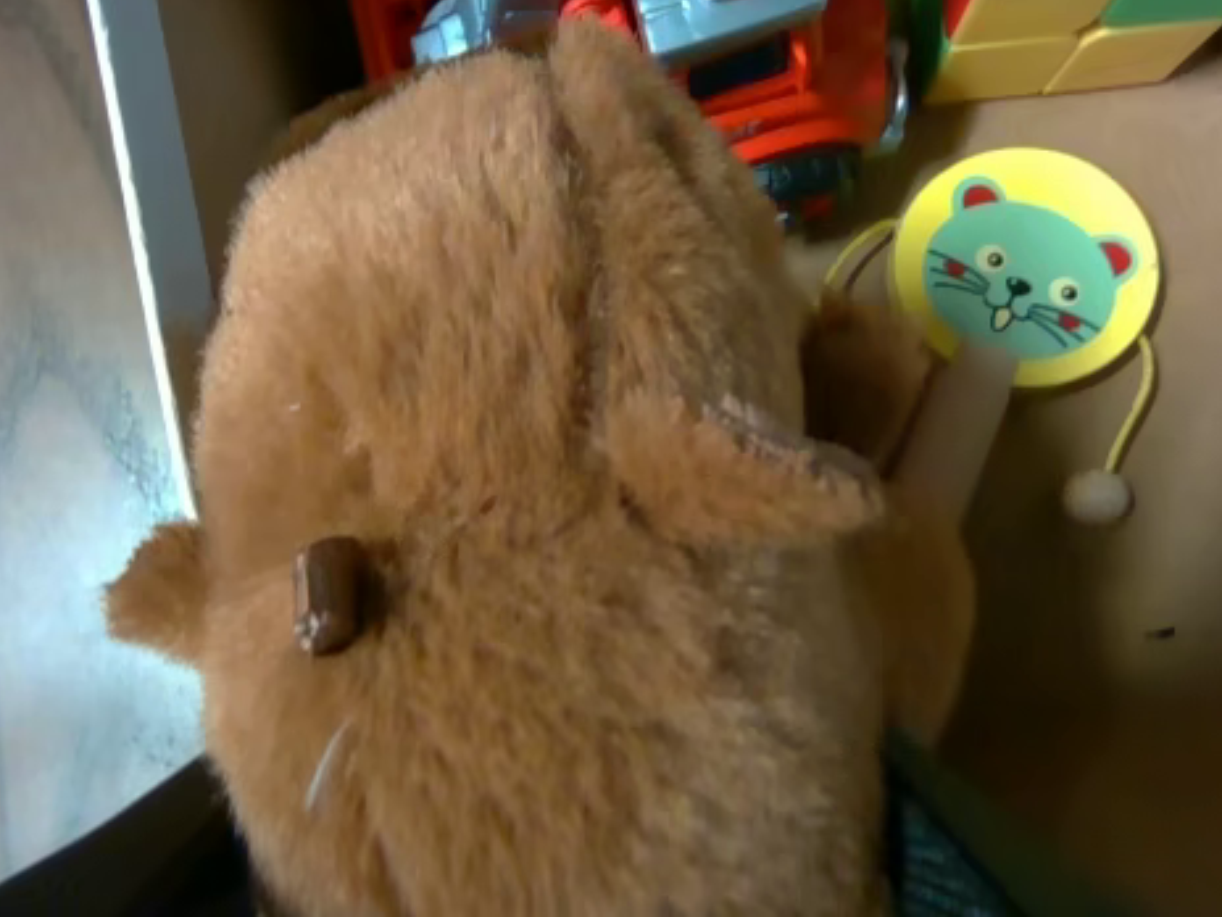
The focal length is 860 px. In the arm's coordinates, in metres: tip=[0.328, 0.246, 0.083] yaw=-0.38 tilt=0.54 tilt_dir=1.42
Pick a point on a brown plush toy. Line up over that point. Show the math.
Brown plush toy: pixel (564, 610)
Spot straight below the gripper: (575, 752)
Gap right in the image ≈ 0.003 m
Gap up in the image ≈ 0.019 m
Image right, in the arm's axes = (cos(yaw), sin(yaw)) = (cos(-0.38), sin(-0.38)) = (0.929, -0.371)
Image up, in the arm's axes = (-sin(yaw), cos(yaw)) = (0.371, 0.929)
Move = gap right * image right + gap up * image up = 0.003 * (0.929, -0.371) + 0.019 * (0.371, 0.929) = (0.010, 0.017) m
Target = tip + move = (0.328, 0.246) + (0.010, 0.017) = (0.338, 0.263) m
Distance to move = sqrt(0.010^2 + 0.017^2) = 0.01972 m
Lined up before the move (within 0.02 m)? 0.01972 < 0.02, so yes
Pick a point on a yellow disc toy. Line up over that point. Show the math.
Yellow disc toy: pixel (1025, 249)
Spot straight below the gripper: (575, 752)
Gap right in the image ≈ 0.079 m
Gap up in the image ≈ 0.080 m
Image right, in the arm's axes = (cos(yaw), sin(yaw)) = (cos(-0.38), sin(-0.38)) = (0.929, -0.371)
Image up, in the arm's axes = (-sin(yaw), cos(yaw)) = (0.371, 0.929)
Move = gap right * image right + gap up * image up = 0.079 * (0.929, -0.371) + 0.080 * (0.371, 0.929) = (0.103, 0.045) m
Target = tip + move = (0.328, 0.246) + (0.103, 0.045) = (0.431, 0.291) m
Distance to move = sqrt(0.103^2 + 0.045^2) = 0.112 m
Lined up before the move (within 0.02 m)? 0.112 >= 0.02, so no
